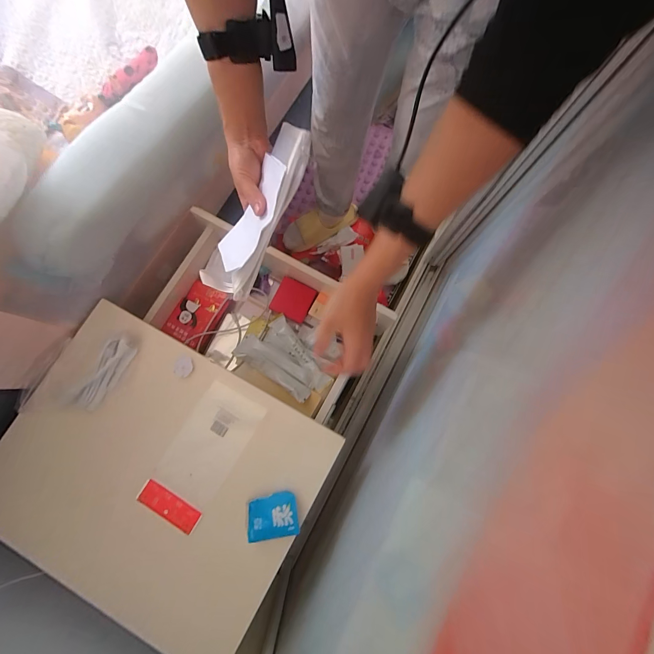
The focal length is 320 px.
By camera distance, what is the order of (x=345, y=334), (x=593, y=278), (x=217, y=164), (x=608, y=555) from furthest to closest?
(x=217, y=164) → (x=345, y=334) → (x=593, y=278) → (x=608, y=555)

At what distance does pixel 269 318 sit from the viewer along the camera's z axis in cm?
65.6

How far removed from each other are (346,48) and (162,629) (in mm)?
915

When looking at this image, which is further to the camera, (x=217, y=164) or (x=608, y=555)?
(x=217, y=164)

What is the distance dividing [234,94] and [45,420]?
0.54m

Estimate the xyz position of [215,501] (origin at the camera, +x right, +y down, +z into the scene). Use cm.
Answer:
(-16.4, 25.7, 46.7)

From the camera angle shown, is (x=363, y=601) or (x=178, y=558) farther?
(x=178, y=558)

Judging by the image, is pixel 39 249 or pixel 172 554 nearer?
pixel 39 249

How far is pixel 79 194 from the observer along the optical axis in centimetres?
45.4

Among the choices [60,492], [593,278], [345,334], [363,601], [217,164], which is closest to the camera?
[593,278]

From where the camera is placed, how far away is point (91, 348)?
50.1 cm

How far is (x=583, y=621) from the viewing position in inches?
4.51

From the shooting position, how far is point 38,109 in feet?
2.03

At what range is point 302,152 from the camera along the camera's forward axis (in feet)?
1.10

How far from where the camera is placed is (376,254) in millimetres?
358

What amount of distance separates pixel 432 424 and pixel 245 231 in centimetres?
34.1

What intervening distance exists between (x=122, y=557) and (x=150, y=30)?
100.1 cm

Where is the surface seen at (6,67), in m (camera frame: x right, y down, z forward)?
(-0.639, -0.515, 0.631)

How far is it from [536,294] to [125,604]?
0.69 meters

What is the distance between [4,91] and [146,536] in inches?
33.66

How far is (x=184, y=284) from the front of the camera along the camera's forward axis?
0.63 metres

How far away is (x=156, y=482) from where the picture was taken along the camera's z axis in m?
0.48

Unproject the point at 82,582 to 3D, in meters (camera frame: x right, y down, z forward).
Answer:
(-0.367, 0.384, 0.475)
